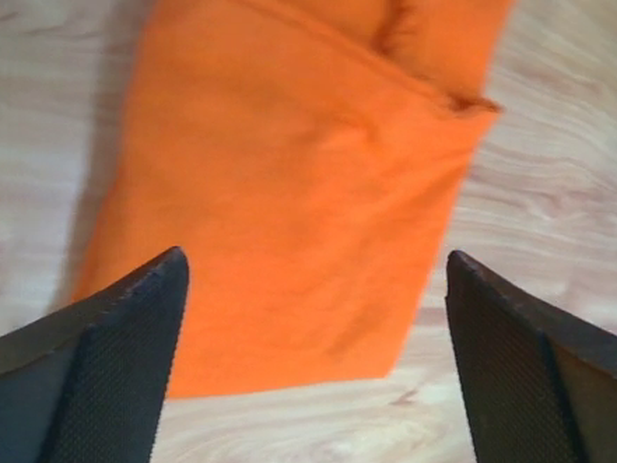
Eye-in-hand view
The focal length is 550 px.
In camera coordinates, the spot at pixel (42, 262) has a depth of 221 mm.
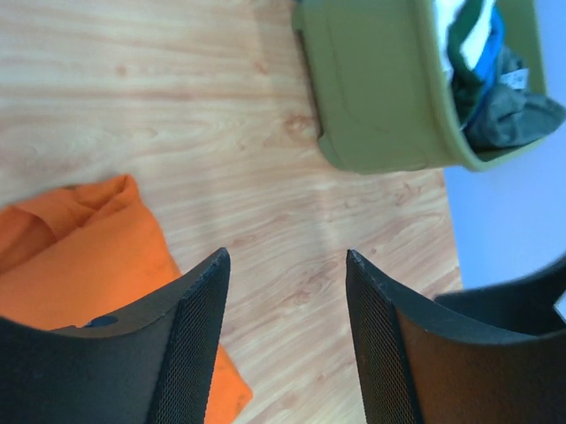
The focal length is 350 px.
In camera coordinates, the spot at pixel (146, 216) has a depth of 239 mm.
